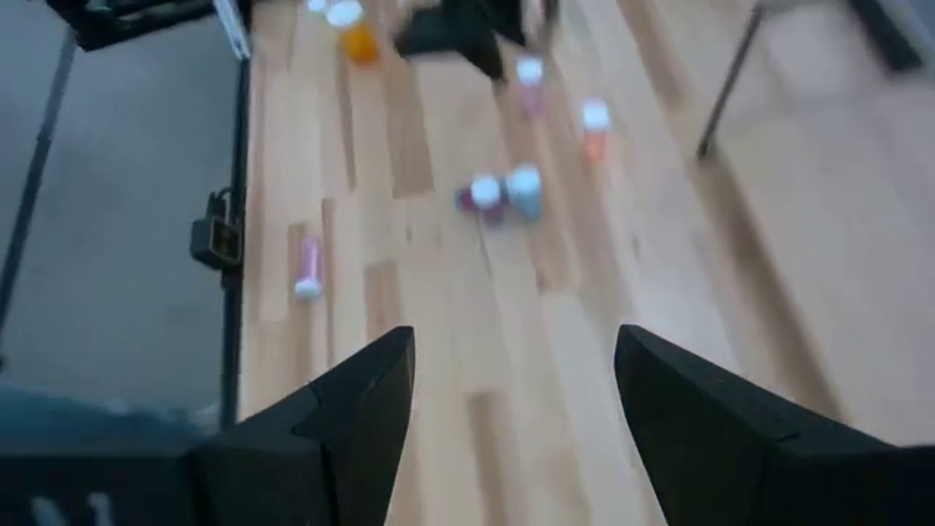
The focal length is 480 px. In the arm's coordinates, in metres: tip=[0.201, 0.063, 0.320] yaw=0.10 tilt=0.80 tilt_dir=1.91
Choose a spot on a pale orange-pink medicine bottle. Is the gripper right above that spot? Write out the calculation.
Pale orange-pink medicine bottle: pixel (595, 111)
Spot straight below the gripper: (576, 440)
Gap right in the image ≈ 0.047 m
Gap up in the image ≈ 0.295 m
Image right, in the arm's axes = (cos(yaw), sin(yaw)) = (cos(0.10), sin(0.10)) = (0.995, 0.100)
Image up, in the arm's axes = (-sin(yaw), cos(yaw)) = (-0.100, 0.995)
Move = gap right × image right + gap up × image up = 0.047 × (0.995, 0.100) + 0.295 × (-0.100, 0.995) = (0.017, 0.298) m
New position = tip + move = (0.201, 0.063) + (0.017, 0.298) = (0.218, 0.361) m
Length of the move = √(0.017² + 0.298²) = 0.298 m
Lined up (within 0.02 m)? 0.298 ≥ 0.02, so no
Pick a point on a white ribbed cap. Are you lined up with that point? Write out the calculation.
White ribbed cap: pixel (485, 187)
Spot straight below the gripper: (576, 440)
Gap right in the image ≈ -0.062 m
Gap up in the image ≈ 0.222 m
Image right, in the arm's axes = (cos(yaw), sin(yaw)) = (cos(0.10), sin(0.10)) = (0.995, 0.100)
Image up, in the arm's axes = (-sin(yaw), cos(yaw)) = (-0.100, 0.995)
Move = gap right × image right + gap up × image up = -0.062 × (0.995, 0.100) + 0.222 × (-0.100, 0.995) = (-0.084, 0.215) m
New position = tip + move = (0.201, 0.063) + (-0.084, 0.215) = (0.117, 0.278) m
Length of the move = √((-0.084)² + 0.215²) = 0.231 m
Lined up (within 0.02 m)? 0.231 ≥ 0.02, so no
